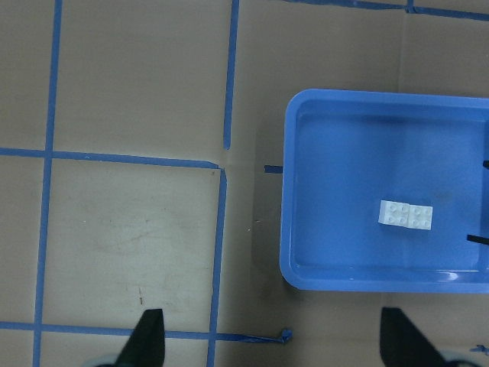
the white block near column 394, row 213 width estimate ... 3.8 centimetres
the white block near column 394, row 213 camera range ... 48.9 centimetres
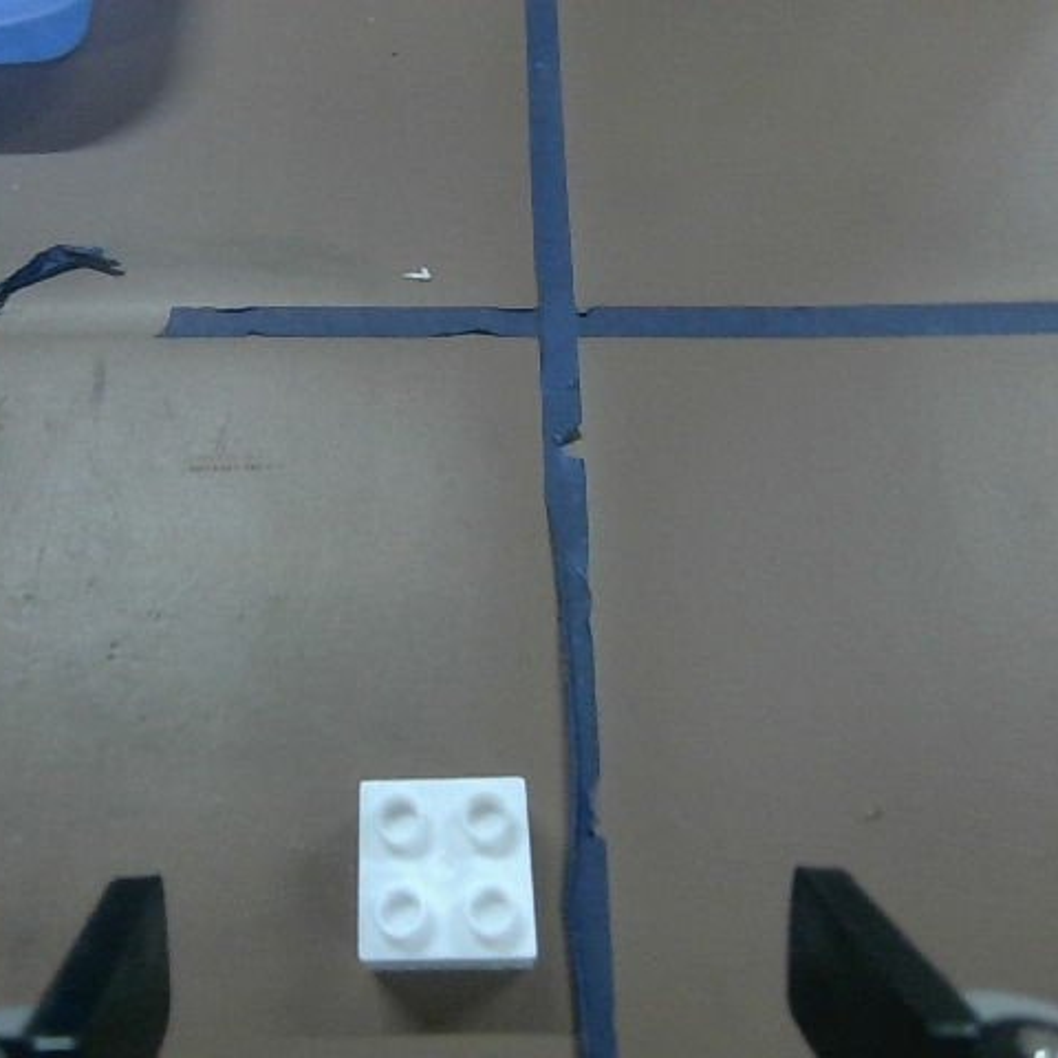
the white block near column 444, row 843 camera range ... 18.8 centimetres
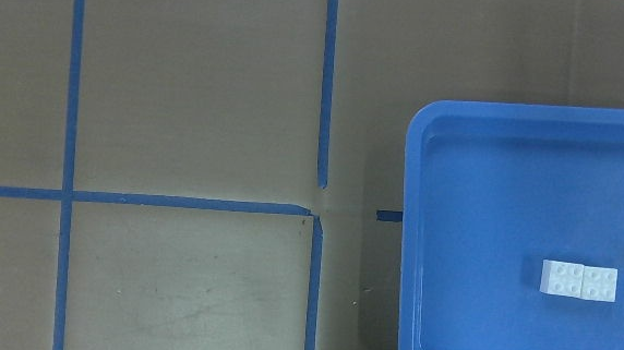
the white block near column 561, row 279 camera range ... 48.7 centimetres
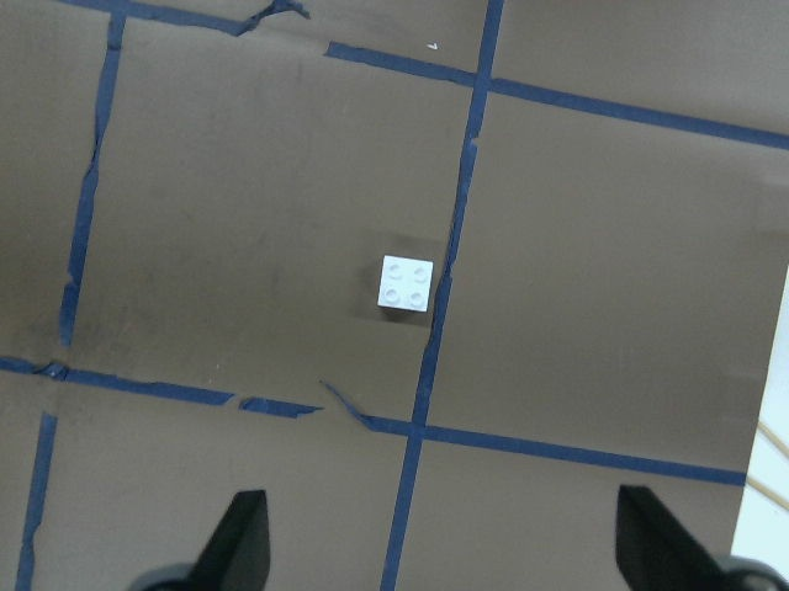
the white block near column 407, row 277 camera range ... 36.3 centimetres
